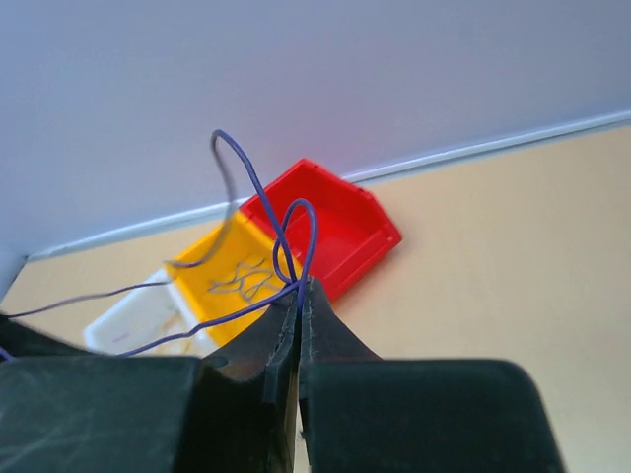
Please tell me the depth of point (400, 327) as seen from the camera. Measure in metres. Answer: Roughly 0.423m
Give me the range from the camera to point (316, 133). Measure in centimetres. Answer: Roughly 57.0cm
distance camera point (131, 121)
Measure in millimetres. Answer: Roughly 557mm
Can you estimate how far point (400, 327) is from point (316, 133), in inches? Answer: Roughly 12.0in
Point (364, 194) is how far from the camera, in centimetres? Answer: Roughly 46.0cm
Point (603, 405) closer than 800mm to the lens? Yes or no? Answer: Yes
